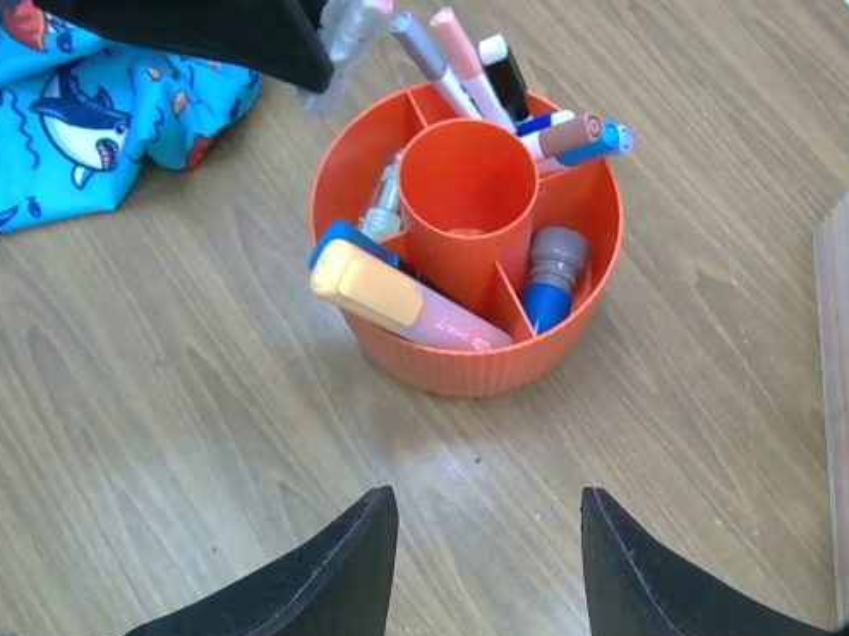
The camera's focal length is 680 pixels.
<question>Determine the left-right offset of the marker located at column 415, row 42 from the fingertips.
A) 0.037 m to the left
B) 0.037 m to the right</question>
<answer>A</answer>
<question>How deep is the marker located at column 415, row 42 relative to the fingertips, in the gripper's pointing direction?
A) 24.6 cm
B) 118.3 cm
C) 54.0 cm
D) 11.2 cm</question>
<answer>A</answer>
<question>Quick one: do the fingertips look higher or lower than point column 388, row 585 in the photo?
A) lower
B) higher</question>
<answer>B</answer>
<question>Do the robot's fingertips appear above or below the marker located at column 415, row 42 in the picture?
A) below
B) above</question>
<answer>A</answer>
